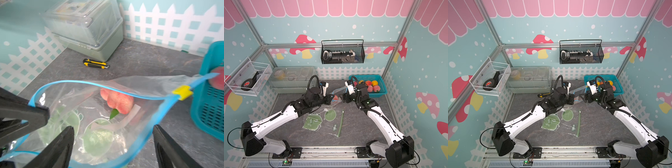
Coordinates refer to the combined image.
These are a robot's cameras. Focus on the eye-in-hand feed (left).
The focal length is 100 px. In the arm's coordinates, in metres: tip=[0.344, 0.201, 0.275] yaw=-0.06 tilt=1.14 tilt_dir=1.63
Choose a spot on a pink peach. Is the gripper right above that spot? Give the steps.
Pink peach: pixel (118, 102)
Where the gripper would land: (134, 152)
Offset right in the image ≈ -0.031 m
Offset up in the image ≈ 0.121 m
Image right, in the arm's axes = (cos(yaw), sin(yaw)) = (cos(-0.06), sin(-0.06)) = (0.998, -0.060)
Image up, in the arm's axes = (-sin(yaw), cos(yaw)) = (0.060, 0.998)
Move = offset right * image right + offset up * image up = -0.031 * (0.998, -0.060) + 0.121 * (0.060, 0.998) = (-0.024, 0.123) m
Goal = tip + move = (0.344, 0.201) + (-0.024, 0.123) = (0.320, 0.324) m
Length of the move = sqrt((-0.024)^2 + 0.123^2) = 0.125 m
Lined up (within 0.02 m)? 0.125 >= 0.02, so no
